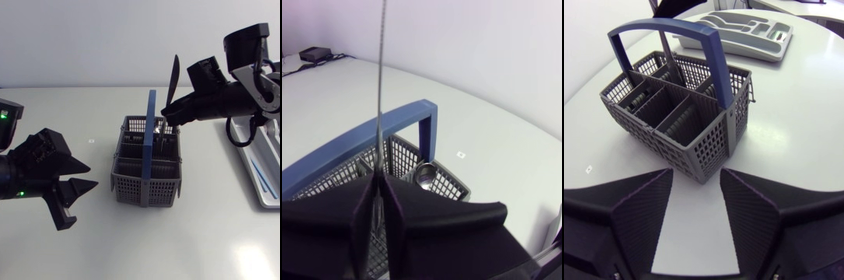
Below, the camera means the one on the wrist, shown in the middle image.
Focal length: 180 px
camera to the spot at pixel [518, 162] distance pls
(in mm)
Approx. 388 millimeters
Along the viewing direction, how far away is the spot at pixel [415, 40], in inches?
Approx. 22.9 inches
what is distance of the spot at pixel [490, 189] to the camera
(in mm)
Approx. 333 millimeters
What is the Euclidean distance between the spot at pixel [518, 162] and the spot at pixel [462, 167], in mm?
Approx. 157 millimeters
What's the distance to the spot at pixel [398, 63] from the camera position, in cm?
Approx. 69.7 centimeters
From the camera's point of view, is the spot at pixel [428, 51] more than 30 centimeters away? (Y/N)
Y
